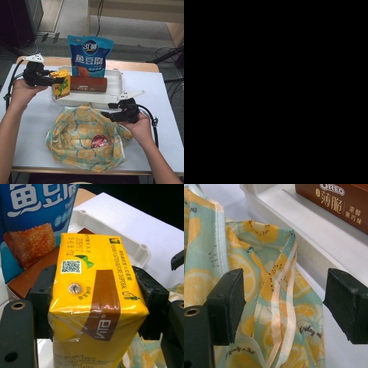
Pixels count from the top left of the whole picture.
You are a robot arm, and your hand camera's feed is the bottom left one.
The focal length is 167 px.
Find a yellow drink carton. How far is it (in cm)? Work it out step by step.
Location: (96, 294)
Opposite edges: (52, 300), (143, 300)
Size in the image = 143 - 52 = 91 px
True size ~ 4.2 cm
Distance = focal length * true size / size in the image = 167 * 4.2 / 91 = 7.7 cm
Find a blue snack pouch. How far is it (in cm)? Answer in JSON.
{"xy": [27, 218], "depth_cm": 20.1}
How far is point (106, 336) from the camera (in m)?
0.079
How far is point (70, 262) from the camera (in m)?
0.090
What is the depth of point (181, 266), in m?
0.391
